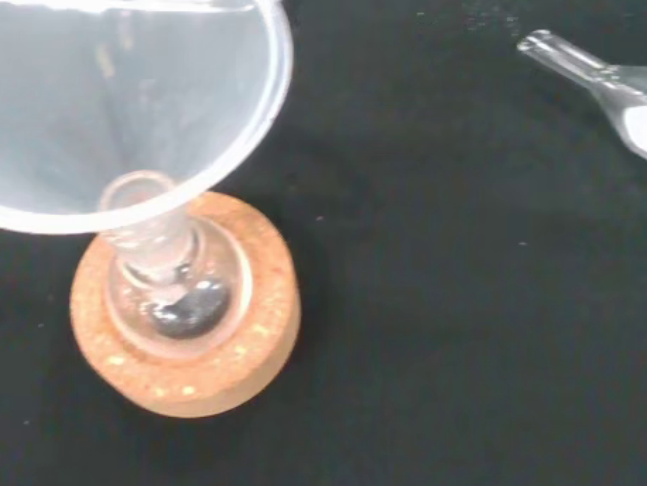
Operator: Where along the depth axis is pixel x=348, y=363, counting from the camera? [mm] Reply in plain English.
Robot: 321 mm.
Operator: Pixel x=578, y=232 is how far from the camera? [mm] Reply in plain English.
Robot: Around 333 mm.
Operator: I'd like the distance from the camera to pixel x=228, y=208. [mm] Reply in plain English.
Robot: 330 mm or so.
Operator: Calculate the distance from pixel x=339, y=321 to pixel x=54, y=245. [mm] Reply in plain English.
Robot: Around 120 mm, point to point.
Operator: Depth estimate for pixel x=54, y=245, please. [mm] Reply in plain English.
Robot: Maybe 348 mm.
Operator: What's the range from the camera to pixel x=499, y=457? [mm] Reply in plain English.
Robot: 305 mm or so.
